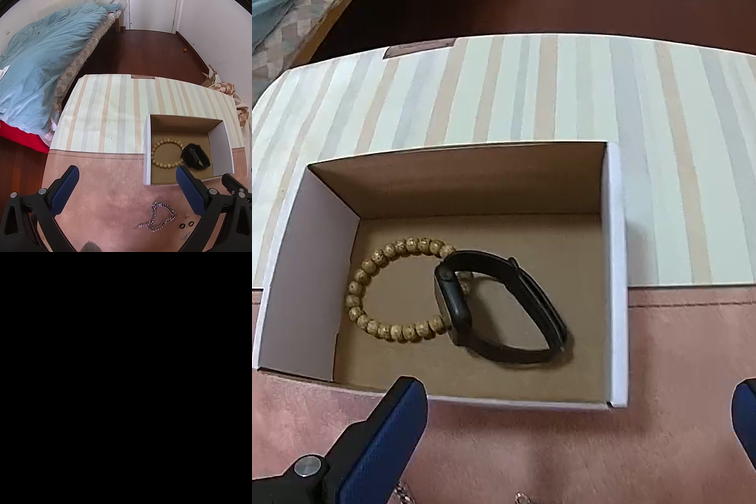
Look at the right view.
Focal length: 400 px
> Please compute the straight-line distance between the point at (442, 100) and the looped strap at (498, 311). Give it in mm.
A string stretched from the point at (442, 100) to the looped strap at (498, 311) would measure 182 millimetres.
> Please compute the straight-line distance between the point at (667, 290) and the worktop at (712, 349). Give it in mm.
A string stretched from the point at (667, 290) to the worktop at (712, 349) would measure 44 millimetres.
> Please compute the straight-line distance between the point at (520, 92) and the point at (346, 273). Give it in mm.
A string stretched from the point at (520, 92) to the point at (346, 273) would measure 185 millimetres.
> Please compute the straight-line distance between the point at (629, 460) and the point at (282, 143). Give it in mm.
A string stretched from the point at (629, 460) to the point at (282, 143) would measure 387 millimetres.
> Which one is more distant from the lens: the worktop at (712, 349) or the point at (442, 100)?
In terms of distance to the camera, between the worktop at (712, 349) and the point at (442, 100) the larger belongs to the point at (442, 100).
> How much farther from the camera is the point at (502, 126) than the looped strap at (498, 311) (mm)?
How much farther the point at (502, 126) is than the looped strap at (498, 311) from the camera: 56 millimetres.
